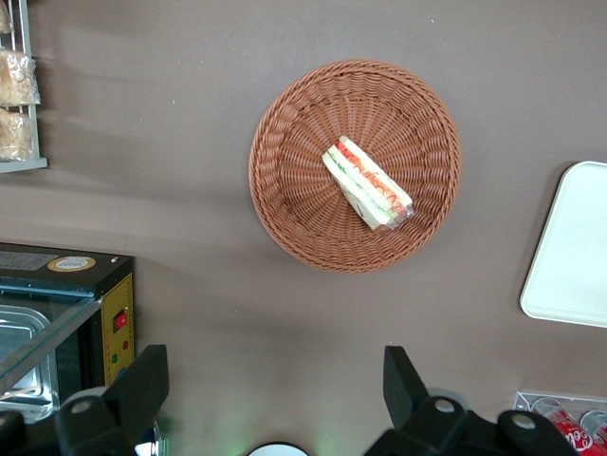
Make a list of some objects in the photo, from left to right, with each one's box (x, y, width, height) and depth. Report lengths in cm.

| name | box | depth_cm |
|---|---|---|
| bagged bread | [0, 108, 32, 53] | 49.9 |
| metal tray | [0, 304, 60, 119] | 54.6 |
| black yellow toaster oven | [0, 243, 136, 180] | 43.1 |
| brown wicker basket | [249, 60, 212, 213] | 52.8 |
| wrapped sandwich | [322, 136, 92, 95] | 45.2 |
| white tray | [521, 162, 86, 165] | 60.9 |
| red soda can | [532, 397, 75, 59] | 66.9 |

